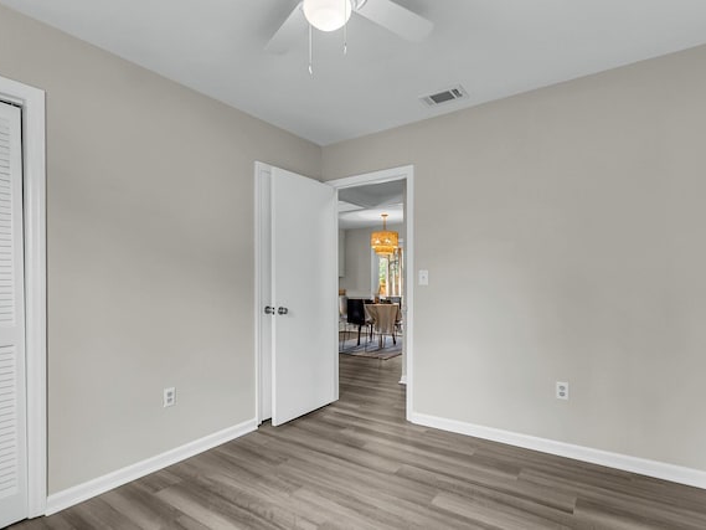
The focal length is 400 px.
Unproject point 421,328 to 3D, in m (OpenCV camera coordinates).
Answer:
(0.56, 0.52, 3.29)

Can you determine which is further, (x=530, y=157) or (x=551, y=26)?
(x=530, y=157)

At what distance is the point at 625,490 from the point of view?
2.27 metres

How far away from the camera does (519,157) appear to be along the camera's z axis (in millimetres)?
2921

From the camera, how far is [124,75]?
2.36 metres

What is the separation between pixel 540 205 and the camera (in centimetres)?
283

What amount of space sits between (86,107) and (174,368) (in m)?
1.64

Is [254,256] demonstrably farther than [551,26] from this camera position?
Yes

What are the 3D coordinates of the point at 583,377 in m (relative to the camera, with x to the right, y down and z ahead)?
(1.50, 0.74, 2.65)

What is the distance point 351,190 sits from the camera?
599 cm

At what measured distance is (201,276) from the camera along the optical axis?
277 centimetres

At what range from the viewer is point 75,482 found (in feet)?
6.79

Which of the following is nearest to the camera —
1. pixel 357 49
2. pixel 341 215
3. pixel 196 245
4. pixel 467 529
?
pixel 467 529

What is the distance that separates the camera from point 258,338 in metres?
3.18

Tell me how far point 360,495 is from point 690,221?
245 centimetres

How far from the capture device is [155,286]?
2.49 m

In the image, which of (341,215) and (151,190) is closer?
(151,190)

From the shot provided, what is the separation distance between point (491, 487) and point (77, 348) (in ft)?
7.98

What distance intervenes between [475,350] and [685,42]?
226 centimetres

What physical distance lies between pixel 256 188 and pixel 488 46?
1896mm

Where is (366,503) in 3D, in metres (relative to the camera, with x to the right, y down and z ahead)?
(0.07, 1.27, 2.12)

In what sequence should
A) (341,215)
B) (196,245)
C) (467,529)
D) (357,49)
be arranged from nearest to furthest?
1. (467,529)
2. (357,49)
3. (196,245)
4. (341,215)

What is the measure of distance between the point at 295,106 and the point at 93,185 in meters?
1.55
